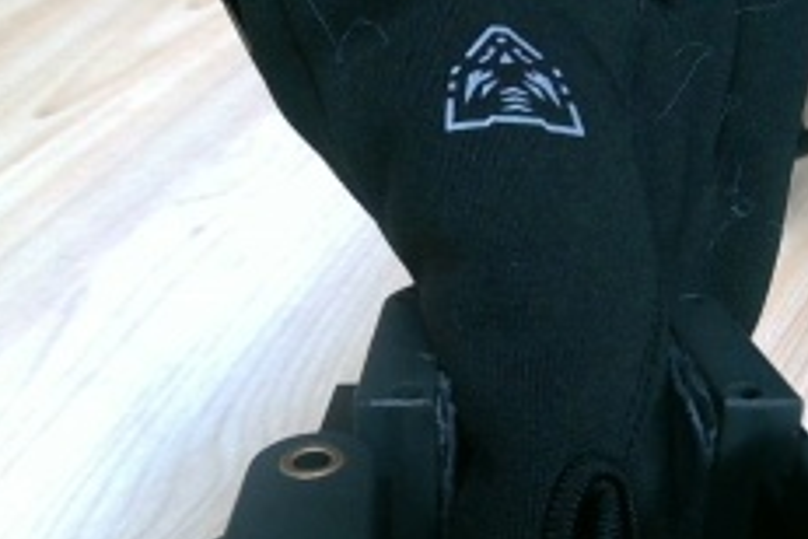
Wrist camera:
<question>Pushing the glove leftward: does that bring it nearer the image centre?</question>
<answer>Yes</answer>
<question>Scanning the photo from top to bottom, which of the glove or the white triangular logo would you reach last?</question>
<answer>The glove</answer>
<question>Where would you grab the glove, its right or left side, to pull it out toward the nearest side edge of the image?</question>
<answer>Right</answer>
